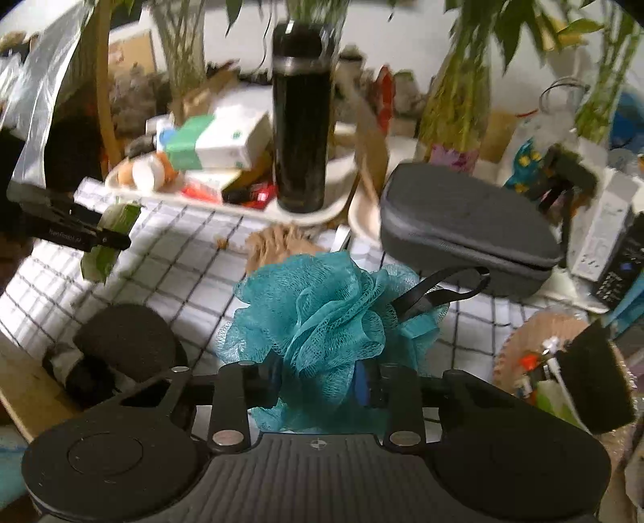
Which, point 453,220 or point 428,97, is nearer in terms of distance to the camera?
point 453,220

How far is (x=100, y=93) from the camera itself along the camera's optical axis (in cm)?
50.7

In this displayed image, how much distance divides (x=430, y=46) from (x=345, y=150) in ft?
1.795

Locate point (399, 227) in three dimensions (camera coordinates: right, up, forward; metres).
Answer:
(0.078, 0.050, 0.280)

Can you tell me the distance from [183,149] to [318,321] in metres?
0.361

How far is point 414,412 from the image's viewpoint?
2.58 inches

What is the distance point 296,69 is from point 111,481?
31.5 centimetres

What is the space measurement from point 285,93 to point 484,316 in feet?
1.045

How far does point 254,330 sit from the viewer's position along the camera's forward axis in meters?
0.130

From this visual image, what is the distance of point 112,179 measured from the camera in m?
0.437

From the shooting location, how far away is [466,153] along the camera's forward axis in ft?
1.277

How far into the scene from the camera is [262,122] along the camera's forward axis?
374mm

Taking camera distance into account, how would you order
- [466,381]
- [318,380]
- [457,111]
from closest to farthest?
[466,381] → [318,380] → [457,111]

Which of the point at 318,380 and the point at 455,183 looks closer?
the point at 318,380

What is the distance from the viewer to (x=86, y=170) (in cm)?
54.8

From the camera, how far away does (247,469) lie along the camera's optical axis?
0.047 meters

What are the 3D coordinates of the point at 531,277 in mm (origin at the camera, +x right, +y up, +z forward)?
(218, 2, 253)

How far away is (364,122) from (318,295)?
0.285m

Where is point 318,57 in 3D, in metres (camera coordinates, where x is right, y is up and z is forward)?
(0.000, 0.209, 0.228)

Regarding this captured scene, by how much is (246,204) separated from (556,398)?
428 mm

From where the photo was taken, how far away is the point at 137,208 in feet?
0.960

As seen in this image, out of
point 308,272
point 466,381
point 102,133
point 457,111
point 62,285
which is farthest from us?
point 102,133
